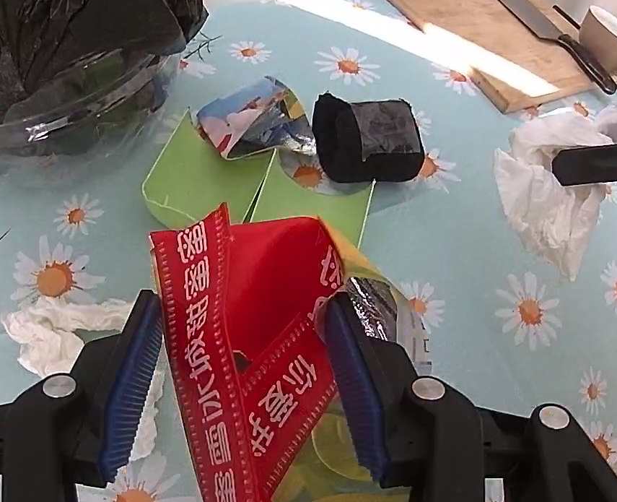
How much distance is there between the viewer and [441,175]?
0.371 m

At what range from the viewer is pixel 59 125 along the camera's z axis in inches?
9.06

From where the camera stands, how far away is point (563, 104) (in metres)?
0.481

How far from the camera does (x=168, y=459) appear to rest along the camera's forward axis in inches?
8.85

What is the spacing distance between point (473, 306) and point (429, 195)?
100mm

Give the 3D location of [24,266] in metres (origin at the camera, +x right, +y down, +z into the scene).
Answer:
(-0.191, 0.016, 0.259)

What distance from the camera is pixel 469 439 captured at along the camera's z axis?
7.0 cm

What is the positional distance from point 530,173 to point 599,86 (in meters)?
0.461

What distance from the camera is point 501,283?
32.7 centimetres

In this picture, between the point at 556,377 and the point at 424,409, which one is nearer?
the point at 424,409

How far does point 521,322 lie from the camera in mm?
313

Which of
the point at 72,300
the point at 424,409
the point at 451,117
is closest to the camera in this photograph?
the point at 424,409

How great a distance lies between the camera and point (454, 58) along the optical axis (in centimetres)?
46.2

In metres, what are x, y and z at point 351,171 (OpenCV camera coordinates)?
(0.032, -0.056, 0.316)

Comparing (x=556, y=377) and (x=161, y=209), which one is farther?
(x=556, y=377)

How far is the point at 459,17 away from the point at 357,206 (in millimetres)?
369

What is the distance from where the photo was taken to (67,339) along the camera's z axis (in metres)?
0.211

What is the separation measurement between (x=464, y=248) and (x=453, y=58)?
0.257 metres

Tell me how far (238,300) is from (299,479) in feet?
0.175

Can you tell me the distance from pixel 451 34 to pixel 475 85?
0.077m

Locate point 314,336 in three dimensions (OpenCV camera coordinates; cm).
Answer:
(0.2, 2.4, 12.4)

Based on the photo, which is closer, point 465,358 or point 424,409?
point 424,409

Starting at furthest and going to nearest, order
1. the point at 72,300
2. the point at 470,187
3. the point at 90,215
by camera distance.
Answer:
the point at 470,187
the point at 90,215
the point at 72,300
